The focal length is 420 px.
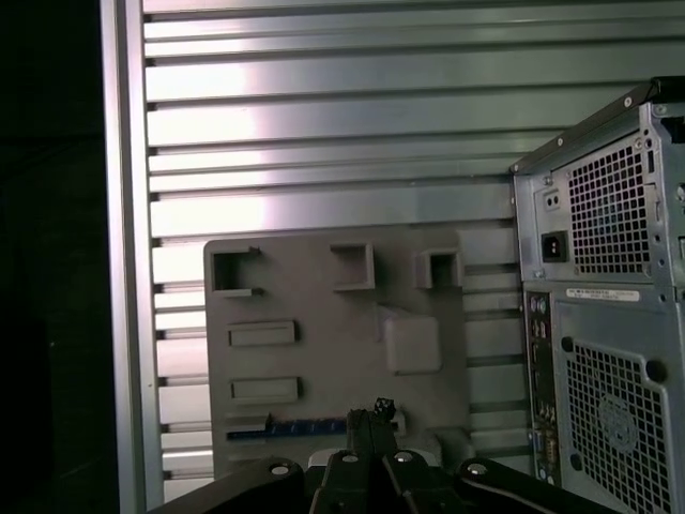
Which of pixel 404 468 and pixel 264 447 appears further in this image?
pixel 264 447

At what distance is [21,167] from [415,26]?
1.222 m

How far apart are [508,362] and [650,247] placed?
18.3 centimetres

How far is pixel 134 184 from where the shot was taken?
0.364 m

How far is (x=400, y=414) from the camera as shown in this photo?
13.24 inches

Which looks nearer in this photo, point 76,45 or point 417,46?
point 417,46

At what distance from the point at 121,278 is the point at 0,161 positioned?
1125 mm

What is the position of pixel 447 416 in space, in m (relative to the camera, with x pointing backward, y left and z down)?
(-0.357, -0.089, 0.130)

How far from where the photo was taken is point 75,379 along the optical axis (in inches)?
45.68

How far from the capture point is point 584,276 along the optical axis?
0.289 m

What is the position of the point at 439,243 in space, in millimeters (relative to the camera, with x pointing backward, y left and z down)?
(-363, -83, -16)

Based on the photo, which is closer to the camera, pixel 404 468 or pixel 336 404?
pixel 404 468

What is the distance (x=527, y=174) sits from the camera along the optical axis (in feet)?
1.173

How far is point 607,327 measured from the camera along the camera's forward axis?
0.815 ft

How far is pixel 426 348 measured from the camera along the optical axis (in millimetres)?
219

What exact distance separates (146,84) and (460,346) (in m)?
0.356

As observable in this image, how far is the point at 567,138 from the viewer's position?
278 mm

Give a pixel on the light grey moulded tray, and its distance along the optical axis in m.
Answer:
[311,365], 0.355 m
